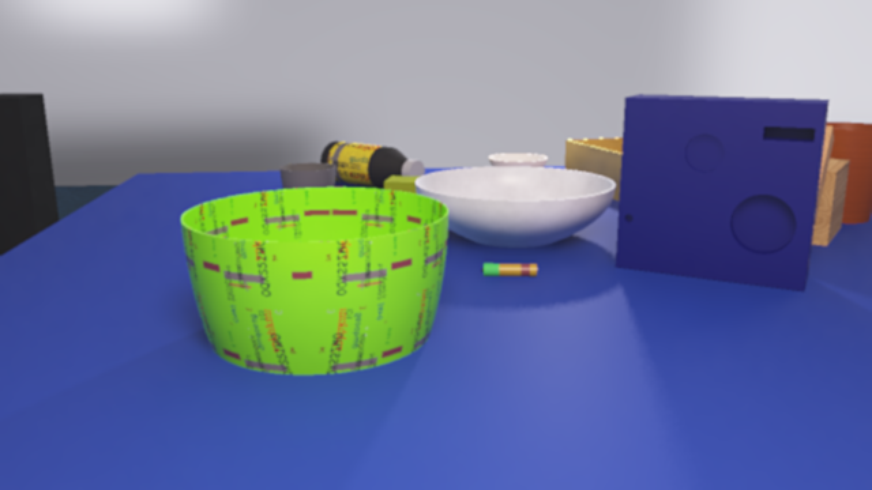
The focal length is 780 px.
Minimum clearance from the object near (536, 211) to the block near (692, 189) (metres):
0.026 metres
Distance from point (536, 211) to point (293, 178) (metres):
0.397 metres
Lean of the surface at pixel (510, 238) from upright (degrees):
57 degrees
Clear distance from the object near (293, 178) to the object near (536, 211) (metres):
0.203 metres
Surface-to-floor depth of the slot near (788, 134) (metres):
0.017 metres
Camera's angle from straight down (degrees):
76 degrees
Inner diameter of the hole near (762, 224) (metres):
0.048 metres
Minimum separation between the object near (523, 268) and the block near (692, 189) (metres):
0.075 metres
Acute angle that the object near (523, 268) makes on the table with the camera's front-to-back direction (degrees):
88 degrees
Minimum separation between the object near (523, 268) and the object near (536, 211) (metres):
0.051 metres
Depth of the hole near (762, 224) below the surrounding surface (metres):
0.010 metres
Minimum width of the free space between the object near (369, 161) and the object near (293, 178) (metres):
0.030 metres
